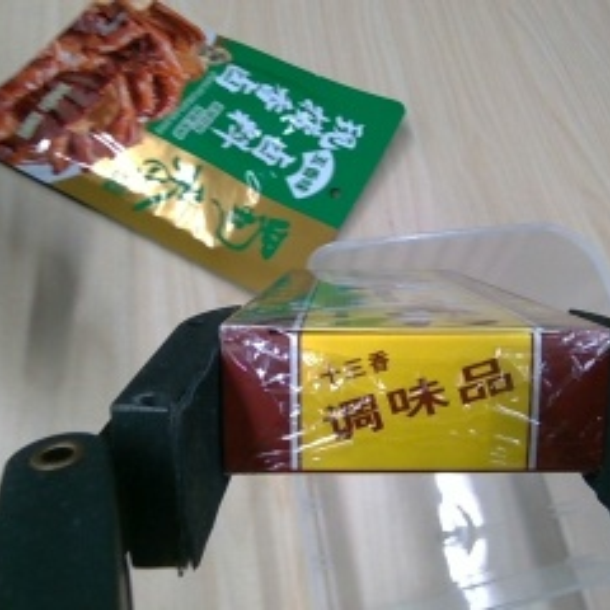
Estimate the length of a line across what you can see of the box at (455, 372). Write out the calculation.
Actual span ≈ 5.7 cm
Edges: (224, 372), (608, 372)
Apparent span = 608 - 224 = 384 px
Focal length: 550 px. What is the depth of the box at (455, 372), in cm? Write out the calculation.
Distance = focal length · actual span / apparent span = 550 · 5.7 / 384 = 8.2 cm
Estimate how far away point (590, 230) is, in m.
0.367
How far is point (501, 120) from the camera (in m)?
0.398
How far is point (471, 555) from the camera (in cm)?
27.0
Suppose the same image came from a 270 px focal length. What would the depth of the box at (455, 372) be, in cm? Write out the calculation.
Distance = focal length · actual span / apparent span = 270 · 5.7 / 384 = 4.0 cm
